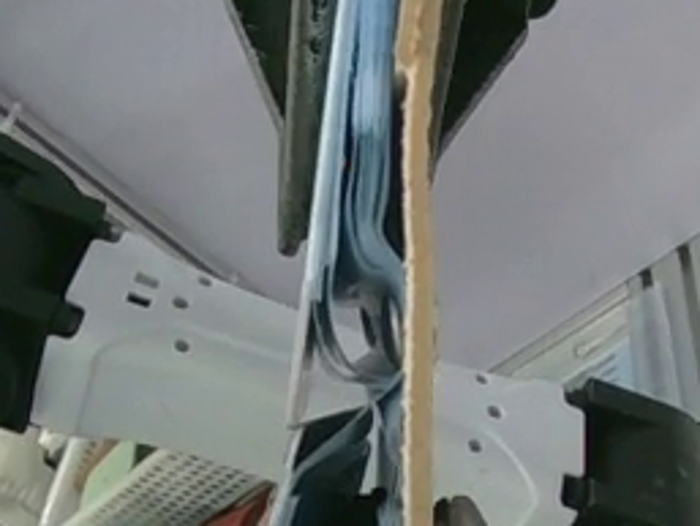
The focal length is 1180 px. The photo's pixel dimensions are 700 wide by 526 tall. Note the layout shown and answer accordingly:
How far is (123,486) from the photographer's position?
0.969 meters

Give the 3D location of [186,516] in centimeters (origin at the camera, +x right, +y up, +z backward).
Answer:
(-13.5, -21.2, -97.7)

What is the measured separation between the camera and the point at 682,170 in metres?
0.720

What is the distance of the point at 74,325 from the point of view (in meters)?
0.394

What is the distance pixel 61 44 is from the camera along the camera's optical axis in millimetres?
715

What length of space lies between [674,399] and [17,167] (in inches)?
15.38

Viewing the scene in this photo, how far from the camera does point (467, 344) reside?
0.824m

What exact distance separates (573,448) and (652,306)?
1.057 ft

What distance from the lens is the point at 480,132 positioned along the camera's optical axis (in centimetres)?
72.4

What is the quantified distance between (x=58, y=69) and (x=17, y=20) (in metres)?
0.035

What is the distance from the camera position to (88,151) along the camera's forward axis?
2.489 ft

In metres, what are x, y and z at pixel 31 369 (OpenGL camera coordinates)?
(-0.105, -0.036, -0.398)

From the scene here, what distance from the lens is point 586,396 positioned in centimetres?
44.8

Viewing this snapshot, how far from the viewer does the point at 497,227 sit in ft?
2.503

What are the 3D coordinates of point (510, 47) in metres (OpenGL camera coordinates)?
(0.029, 0.038, -0.213)
